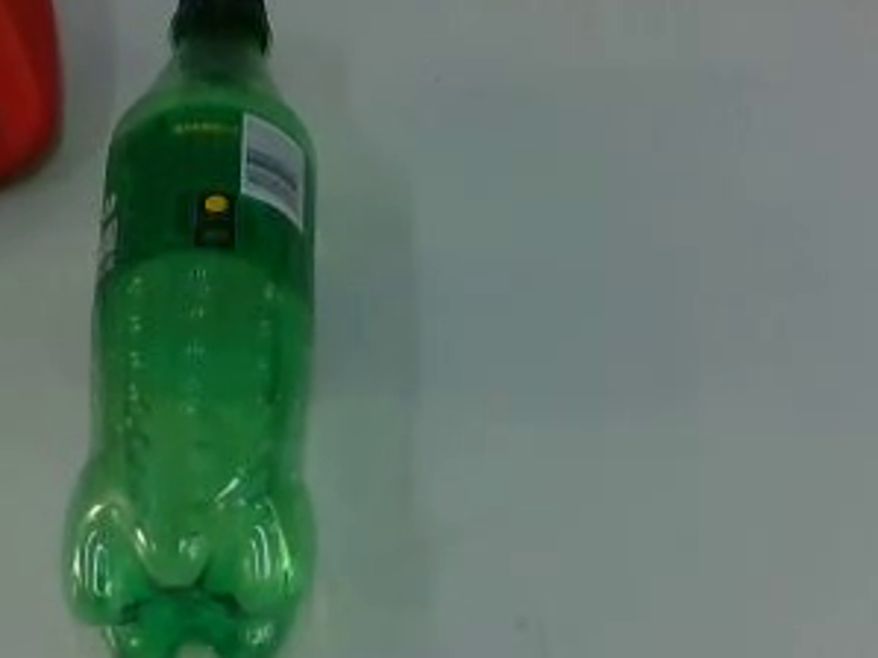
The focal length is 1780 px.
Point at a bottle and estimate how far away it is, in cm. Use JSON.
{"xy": [189, 518], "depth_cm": 42.5}
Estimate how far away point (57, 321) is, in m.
0.54
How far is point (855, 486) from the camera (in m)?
0.49
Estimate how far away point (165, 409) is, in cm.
44.4
